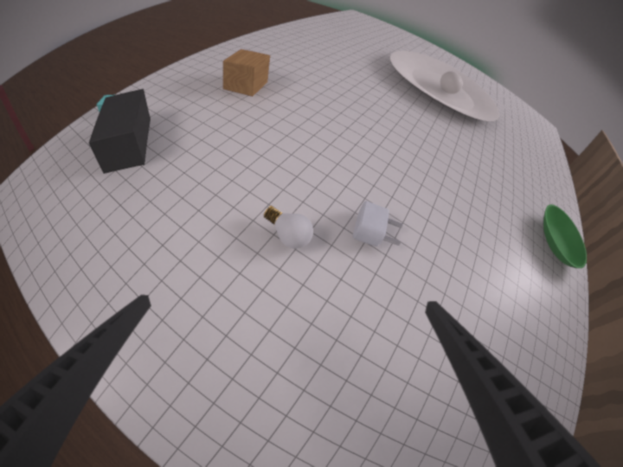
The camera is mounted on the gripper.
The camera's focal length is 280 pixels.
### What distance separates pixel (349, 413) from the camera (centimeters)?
Approx. 16.4 cm.

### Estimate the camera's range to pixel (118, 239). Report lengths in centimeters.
Approx. 19.7 cm.

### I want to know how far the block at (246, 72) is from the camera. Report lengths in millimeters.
Approx. 293 mm.

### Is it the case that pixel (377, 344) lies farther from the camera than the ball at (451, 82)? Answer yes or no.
No.

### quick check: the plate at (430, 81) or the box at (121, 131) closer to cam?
The box.

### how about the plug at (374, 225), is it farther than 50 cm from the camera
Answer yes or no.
No.

